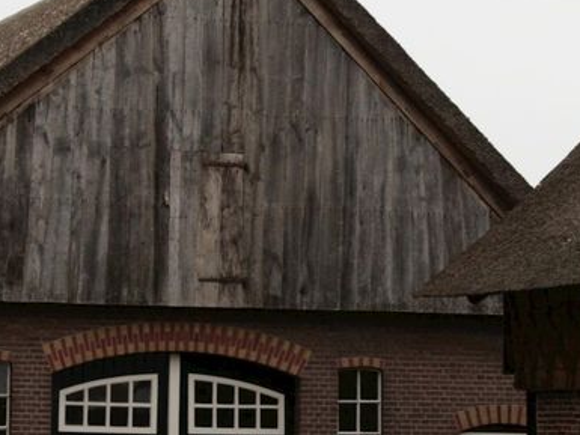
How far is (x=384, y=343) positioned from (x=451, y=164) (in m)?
2.11

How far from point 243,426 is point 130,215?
256 cm

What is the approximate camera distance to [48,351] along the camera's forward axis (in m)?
23.1

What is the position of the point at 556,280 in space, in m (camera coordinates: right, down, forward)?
(2.18, 0.52, 18.56)

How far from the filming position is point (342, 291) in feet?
79.4

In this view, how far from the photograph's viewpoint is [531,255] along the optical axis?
19.5 m

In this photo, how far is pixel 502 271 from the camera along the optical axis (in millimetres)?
19596

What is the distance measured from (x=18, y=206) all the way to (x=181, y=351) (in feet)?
7.47

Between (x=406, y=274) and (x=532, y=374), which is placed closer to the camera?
(x=532, y=374)

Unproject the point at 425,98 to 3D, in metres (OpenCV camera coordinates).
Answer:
(1.46, -1.28, 24.50)

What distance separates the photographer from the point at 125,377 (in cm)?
2358

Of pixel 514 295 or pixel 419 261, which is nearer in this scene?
pixel 514 295

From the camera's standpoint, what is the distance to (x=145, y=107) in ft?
77.7

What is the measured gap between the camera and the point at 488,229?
22927 millimetres

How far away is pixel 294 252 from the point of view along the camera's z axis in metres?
24.1

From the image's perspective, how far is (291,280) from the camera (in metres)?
24.0

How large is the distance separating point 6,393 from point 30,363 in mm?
384

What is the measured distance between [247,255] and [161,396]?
172 cm

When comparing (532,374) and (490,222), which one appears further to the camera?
(490,222)

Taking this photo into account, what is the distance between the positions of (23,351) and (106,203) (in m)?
1.72

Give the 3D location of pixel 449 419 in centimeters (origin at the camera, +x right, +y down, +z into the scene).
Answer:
(173, 218, 2461)
